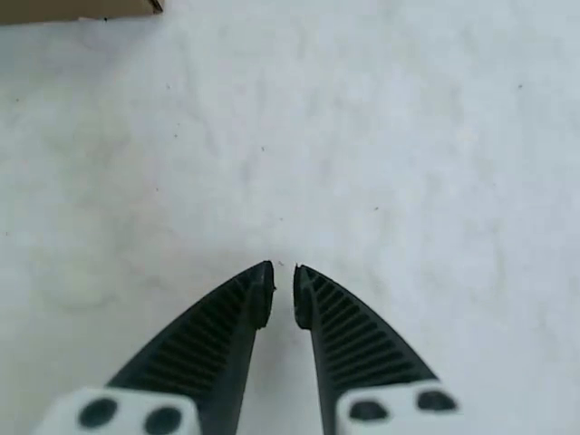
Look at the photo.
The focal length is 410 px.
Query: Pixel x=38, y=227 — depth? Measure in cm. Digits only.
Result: 16.7
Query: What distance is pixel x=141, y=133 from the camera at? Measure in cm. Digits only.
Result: 16.8
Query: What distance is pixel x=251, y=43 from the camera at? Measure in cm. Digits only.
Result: 17.0
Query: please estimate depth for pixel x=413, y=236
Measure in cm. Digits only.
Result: 15.9
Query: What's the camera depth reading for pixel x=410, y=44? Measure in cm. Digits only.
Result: 16.6
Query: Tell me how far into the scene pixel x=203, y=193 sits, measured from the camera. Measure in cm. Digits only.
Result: 16.4
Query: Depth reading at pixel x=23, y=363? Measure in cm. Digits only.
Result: 16.2
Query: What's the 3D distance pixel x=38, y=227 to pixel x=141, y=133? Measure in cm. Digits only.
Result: 5.6
